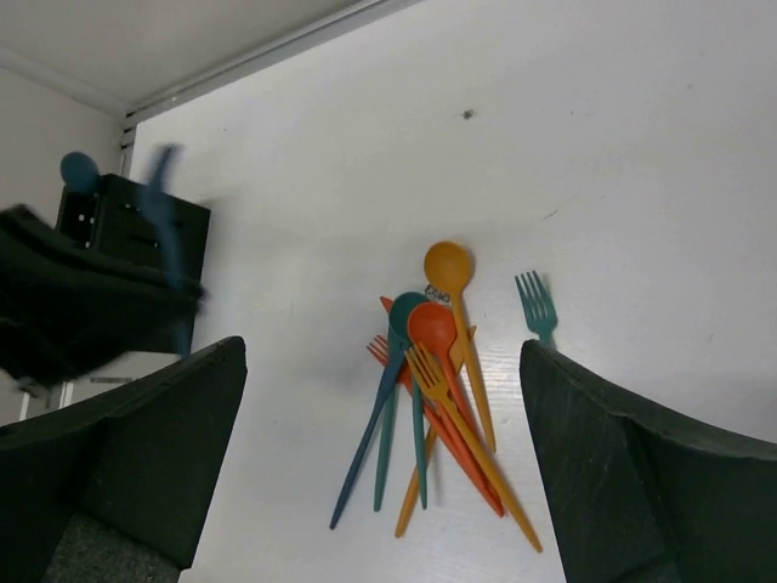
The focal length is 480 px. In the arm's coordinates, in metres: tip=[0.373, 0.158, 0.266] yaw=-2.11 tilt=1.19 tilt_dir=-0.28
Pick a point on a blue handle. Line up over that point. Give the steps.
Blue handle: pixel (395, 363)
Where the gripper would land: (573, 382)
Error right in the image ≈ -0.146 m
Error up in the image ≈ 0.019 m
Image right, in the arm's axes = (cos(yaw), sin(yaw)) = (cos(-2.11), sin(-2.11)) = (-0.513, -0.858)
Image up, in the arm's axes = (-sin(yaw), cos(yaw)) = (0.858, -0.513)
Move = error right · image right + error up · image up = -0.146 · (-0.513, -0.858) + 0.019 · (0.858, -0.513) = (0.091, 0.116) m
Goal = tip + move = (0.373, 0.158) + (0.091, 0.116) = (0.464, 0.274) m
Distance to move = √(0.091² + 0.116²) = 0.147 m
Lined up to begin with (within 0.02 m)? 0.147 ≥ 0.02, so no
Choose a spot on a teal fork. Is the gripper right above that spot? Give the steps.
Teal fork: pixel (536, 298)
Where the gripper would land: (573, 382)
Error right in the image ≈ -0.022 m
Error up in the image ≈ 0.065 m
Image right, in the arm's axes = (cos(yaw), sin(yaw)) = (cos(-2.11), sin(-2.11)) = (-0.513, -0.858)
Image up, in the arm's axes = (-sin(yaw), cos(yaw)) = (0.858, -0.513)
Move = error right · image right + error up · image up = -0.022 · (-0.513, -0.858) + 0.065 · (0.858, -0.513) = (0.067, -0.014) m
Goal = tip + move = (0.373, 0.158) + (0.067, -0.014) = (0.440, 0.144) m
Distance to move = √(0.067² + (-0.014)²) = 0.068 m
Lined up (within 0.02 m)? 0.068 ≥ 0.02, so no
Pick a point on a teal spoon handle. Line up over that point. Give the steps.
Teal spoon handle: pixel (417, 389)
Where the gripper would land: (573, 382)
Error right in the image ≈ -0.125 m
Error up in the image ≈ -0.004 m
Image right, in the arm's axes = (cos(yaw), sin(yaw)) = (cos(-2.11), sin(-2.11)) = (-0.513, -0.858)
Image up, in the arm's axes = (-sin(yaw), cos(yaw)) = (0.858, -0.513)
Move = error right · image right + error up · image up = -0.125 · (-0.513, -0.858) + (-0.004) · (0.858, -0.513) = (0.061, 0.109) m
Goal = tip + move = (0.373, 0.158) + (0.061, 0.109) = (0.434, 0.267) m
Distance to move = √(0.061² + 0.109²) = 0.125 m
Lined up to begin with (within 0.02 m)? 0.125 ≥ 0.02, so no
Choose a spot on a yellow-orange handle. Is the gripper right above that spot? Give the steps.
Yellow-orange handle: pixel (476, 448)
Where the gripper would land: (573, 382)
Error right in the image ≈ -0.074 m
Error up in the image ≈ -0.049 m
Image right, in the arm's axes = (cos(yaw), sin(yaw)) = (cos(-2.11), sin(-2.11)) = (-0.513, -0.858)
Image up, in the arm's axes = (-sin(yaw), cos(yaw)) = (0.858, -0.513)
Move = error right · image right + error up · image up = -0.074 · (-0.513, -0.858) + (-0.049) · (0.858, -0.513) = (-0.004, 0.089) m
Goal = tip + move = (0.373, 0.158) + (-0.004, 0.089) = (0.369, 0.247) m
Distance to move = √((-0.004)² + 0.089²) = 0.089 m
Lined up (within 0.02 m)? 0.089 ≥ 0.02, so no
